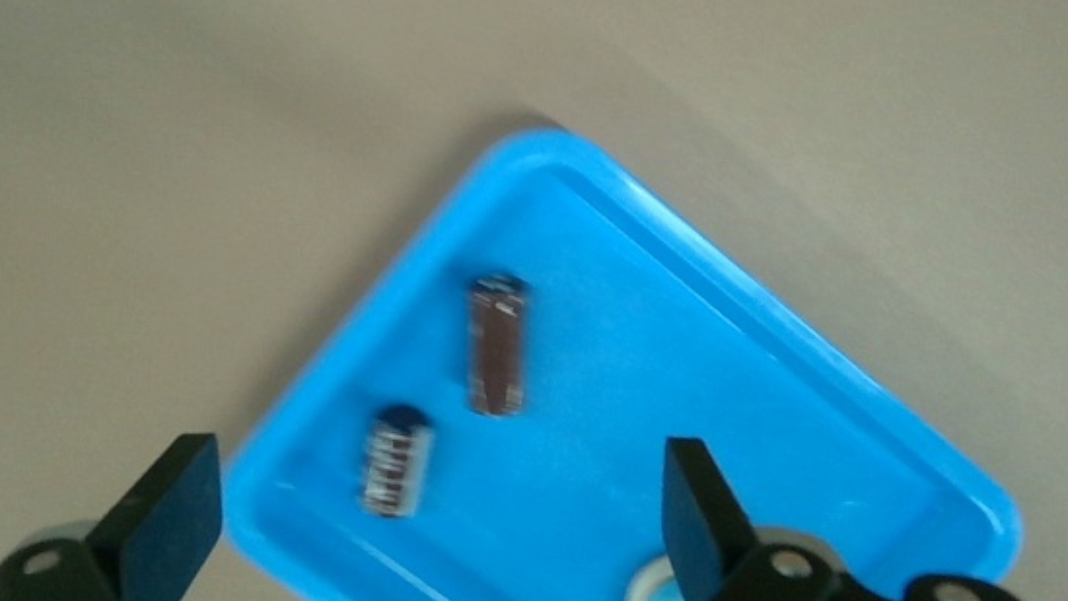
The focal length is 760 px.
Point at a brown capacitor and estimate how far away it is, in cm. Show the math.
Position in the image: (497, 347)
Edge pixels: (498, 275), (498, 417)
Apparent span = 417 - 275 = 142 px
True span: about 6.6 cm
Distance = focal length * true span / apparent span = 760 * 6.6 / 142 = 35.3 cm
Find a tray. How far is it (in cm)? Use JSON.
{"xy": [796, 380], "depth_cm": 37.8}
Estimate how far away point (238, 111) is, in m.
0.35
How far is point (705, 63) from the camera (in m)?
0.35
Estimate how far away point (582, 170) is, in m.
0.33
